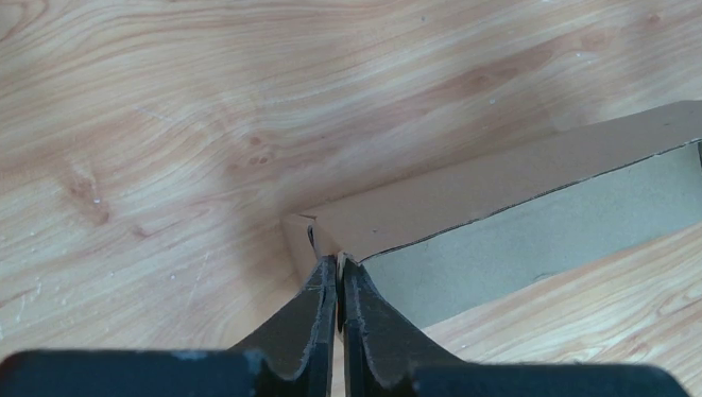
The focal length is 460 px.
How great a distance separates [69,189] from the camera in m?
0.231

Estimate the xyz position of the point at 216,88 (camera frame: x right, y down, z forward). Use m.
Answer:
(-0.073, -0.059, 0.247)

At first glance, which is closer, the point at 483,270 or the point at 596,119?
the point at 483,270

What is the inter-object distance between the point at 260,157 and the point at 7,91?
5.04 inches

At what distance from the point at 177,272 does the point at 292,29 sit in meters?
0.147

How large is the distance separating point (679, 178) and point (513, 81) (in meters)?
0.118

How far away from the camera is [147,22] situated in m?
0.240

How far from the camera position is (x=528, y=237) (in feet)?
0.587

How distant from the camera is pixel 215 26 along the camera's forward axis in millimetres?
247

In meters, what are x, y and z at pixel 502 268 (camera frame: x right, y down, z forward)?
(0.058, 0.027, 0.177)

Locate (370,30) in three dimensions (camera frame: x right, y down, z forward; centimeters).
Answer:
(1.1, -9.6, 26.6)

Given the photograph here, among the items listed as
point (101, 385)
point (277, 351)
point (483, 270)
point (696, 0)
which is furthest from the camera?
point (696, 0)

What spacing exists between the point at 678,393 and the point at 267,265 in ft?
0.763

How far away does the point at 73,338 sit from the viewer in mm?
231

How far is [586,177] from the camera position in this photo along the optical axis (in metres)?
0.161

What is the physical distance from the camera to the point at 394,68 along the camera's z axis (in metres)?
0.269

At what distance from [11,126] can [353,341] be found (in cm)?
23.0

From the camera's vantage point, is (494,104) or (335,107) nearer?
(335,107)

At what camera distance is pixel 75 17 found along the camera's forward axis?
232 millimetres

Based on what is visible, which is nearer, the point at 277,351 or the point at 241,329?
the point at 277,351

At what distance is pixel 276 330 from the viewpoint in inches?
3.37

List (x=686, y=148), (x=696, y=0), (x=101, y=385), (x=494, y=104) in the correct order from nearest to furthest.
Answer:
(x=101, y=385) → (x=686, y=148) → (x=494, y=104) → (x=696, y=0)

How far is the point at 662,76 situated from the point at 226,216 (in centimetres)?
29.7
